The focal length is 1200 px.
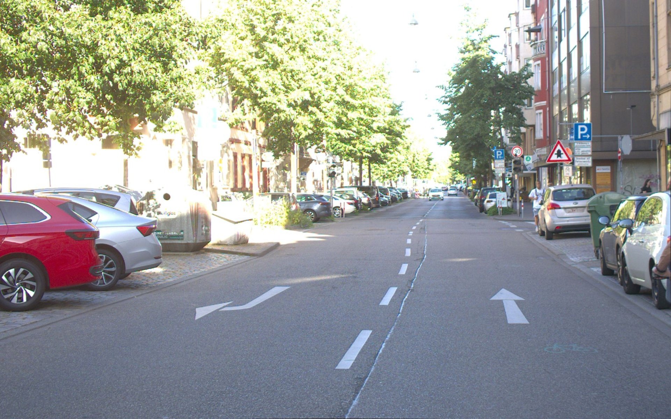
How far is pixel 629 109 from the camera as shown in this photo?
5987cm

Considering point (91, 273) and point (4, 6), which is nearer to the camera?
point (91, 273)

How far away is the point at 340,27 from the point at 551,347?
168 feet

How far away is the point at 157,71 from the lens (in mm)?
23589

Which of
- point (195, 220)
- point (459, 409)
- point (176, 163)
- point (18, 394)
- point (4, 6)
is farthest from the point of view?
point (176, 163)

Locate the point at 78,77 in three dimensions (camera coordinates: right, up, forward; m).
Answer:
(-5.21, 2.59, 24.46)

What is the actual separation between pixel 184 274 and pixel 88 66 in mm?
6080

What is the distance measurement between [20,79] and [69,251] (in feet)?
30.6

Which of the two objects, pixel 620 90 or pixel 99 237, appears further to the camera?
pixel 620 90

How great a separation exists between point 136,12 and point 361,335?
13402mm

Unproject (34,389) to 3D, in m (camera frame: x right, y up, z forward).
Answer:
(-2.29, -1.40, 9.18)

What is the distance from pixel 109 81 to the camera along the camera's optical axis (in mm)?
23684

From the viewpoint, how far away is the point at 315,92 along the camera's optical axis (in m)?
58.3

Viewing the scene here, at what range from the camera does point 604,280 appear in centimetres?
2079

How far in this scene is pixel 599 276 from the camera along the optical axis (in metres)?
21.8

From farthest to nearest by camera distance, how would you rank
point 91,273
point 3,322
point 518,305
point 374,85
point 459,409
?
point 374,85, point 518,305, point 91,273, point 3,322, point 459,409

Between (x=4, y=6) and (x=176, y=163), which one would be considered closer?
(x=4, y=6)

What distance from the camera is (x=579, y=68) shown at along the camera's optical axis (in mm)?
71897

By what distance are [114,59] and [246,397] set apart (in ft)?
58.8

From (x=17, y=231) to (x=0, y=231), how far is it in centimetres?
21

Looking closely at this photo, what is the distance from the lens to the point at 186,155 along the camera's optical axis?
184 feet

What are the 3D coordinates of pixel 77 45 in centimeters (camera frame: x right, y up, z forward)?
(-502, 312, 2349)

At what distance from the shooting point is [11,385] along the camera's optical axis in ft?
30.6
